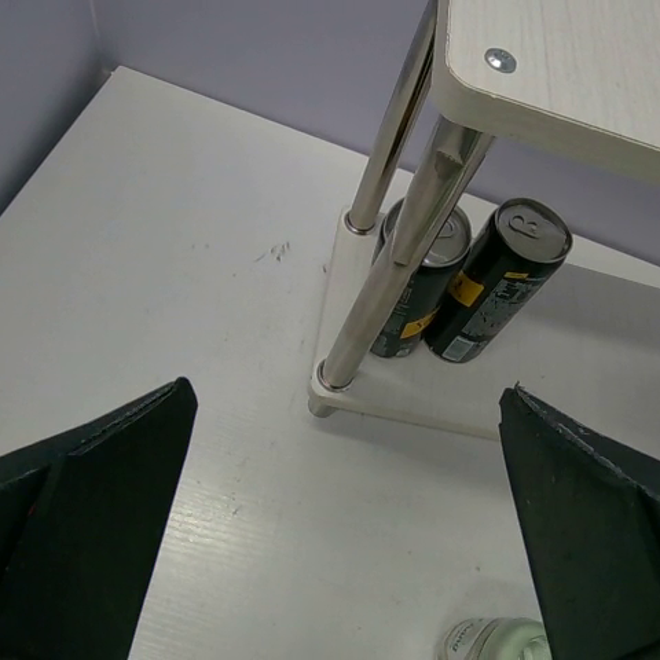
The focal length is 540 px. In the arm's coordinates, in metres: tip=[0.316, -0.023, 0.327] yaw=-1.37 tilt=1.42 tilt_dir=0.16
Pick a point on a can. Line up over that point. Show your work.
Can: at (523, 244)
Going straight down, the gripper lands at: (246, 553)
Gap right in the image ≈ 0.135 m
Gap up in the image ≈ 0.165 m
Image right, in the arm's axes = (cos(yaw), sin(yaw)) = (cos(-1.37), sin(-1.37)) = (0.199, -0.980)
Image up, in the arm's axes = (-sin(yaw), cos(yaw)) = (0.980, 0.199)
Move = gap right × image right + gap up × image up = 0.135 × (0.199, -0.980) + 0.165 × (0.980, 0.199) = (0.189, -0.099) m
Target = tip + move = (0.316, -0.023) + (0.189, -0.099) = (0.505, -0.122) m
Distance to move = √(0.189² + (-0.099)²) = 0.213 m
Already lined up (within 0.02 m)? 0.213 ≥ 0.02, so no
